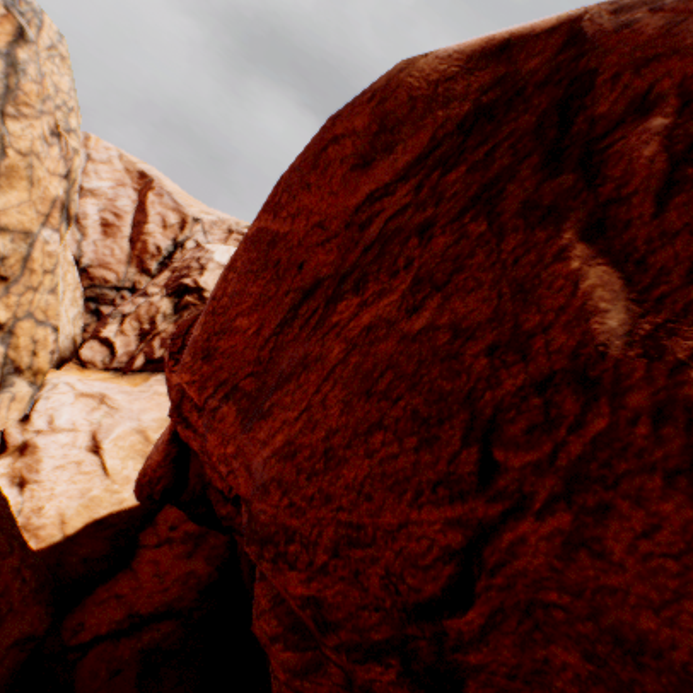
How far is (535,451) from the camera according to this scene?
3.84m

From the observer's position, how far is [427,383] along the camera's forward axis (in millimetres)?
4449

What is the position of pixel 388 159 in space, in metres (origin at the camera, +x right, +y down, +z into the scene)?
(0.45, -1.97, 5.69)

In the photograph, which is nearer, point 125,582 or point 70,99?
point 125,582

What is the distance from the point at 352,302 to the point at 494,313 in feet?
5.33

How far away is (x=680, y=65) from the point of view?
14.1ft

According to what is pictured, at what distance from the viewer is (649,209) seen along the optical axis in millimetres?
3943

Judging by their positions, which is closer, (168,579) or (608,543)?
(608,543)

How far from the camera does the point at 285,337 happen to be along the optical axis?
6.18 meters

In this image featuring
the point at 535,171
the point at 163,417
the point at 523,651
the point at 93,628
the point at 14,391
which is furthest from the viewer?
the point at 163,417

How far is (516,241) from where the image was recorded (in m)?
4.42

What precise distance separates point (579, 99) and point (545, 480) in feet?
11.3

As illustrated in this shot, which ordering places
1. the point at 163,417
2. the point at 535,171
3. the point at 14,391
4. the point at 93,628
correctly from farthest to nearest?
the point at 163,417 > the point at 14,391 > the point at 93,628 > the point at 535,171

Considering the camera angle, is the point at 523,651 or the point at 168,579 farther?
the point at 168,579

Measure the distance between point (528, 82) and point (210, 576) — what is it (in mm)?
20987

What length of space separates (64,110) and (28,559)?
24.2 meters

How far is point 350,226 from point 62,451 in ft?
70.1

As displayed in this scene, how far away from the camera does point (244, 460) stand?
6334mm

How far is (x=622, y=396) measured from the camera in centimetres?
347

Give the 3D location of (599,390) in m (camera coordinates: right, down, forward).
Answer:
(1.72, 0.29, 3.58)

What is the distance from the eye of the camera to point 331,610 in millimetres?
4913

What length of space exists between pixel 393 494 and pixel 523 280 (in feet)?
6.63

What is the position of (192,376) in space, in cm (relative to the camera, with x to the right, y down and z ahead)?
(-210, 40, 771)
